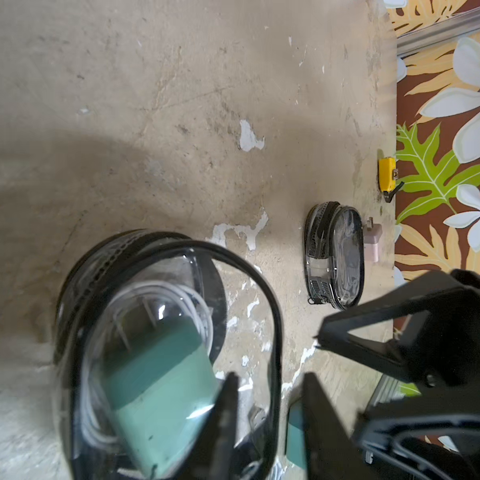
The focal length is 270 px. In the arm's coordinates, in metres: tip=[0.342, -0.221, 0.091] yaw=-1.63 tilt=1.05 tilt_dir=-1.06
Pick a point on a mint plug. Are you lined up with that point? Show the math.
Mint plug: pixel (159, 374)
Going straight down, the gripper lands at: (191, 360)
Gap right in the image ~ -0.015 m
Gap up in the image ~ -0.001 m
Image right, in the arm's axes = (cos(yaw), sin(yaw)) = (cos(-1.63), sin(-1.63)) = (-0.059, -0.998)
Image up, in the arm's axes = (-sin(yaw), cos(yaw)) = (0.998, -0.059)
Move = gap right * image right + gap up * image up = -0.015 * (-0.059, -0.998) + (-0.001) * (0.998, -0.059) = (0.000, 0.015) m
New position = tip + move = (0.342, -0.221) + (0.000, 0.015) = (0.342, -0.206) m
Distance to move = sqrt(0.000**2 + 0.015**2) = 0.015 m
Lined up (within 0.02 m)? 0.015 < 0.02, so yes
